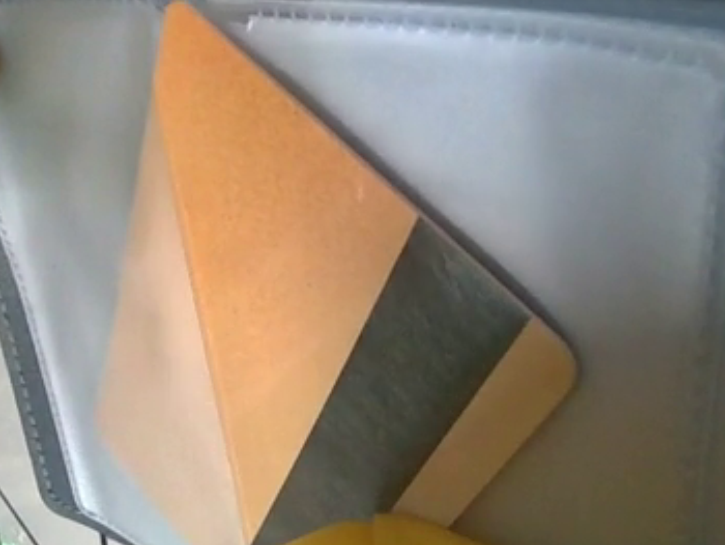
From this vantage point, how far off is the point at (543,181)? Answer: ~6.5 cm
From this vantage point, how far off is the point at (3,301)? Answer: ~14.7 cm
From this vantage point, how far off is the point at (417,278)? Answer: ~7.6 cm
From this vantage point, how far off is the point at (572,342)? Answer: ~6.8 cm
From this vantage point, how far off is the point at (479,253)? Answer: ~7.1 cm
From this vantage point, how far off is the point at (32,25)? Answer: ~10.9 cm
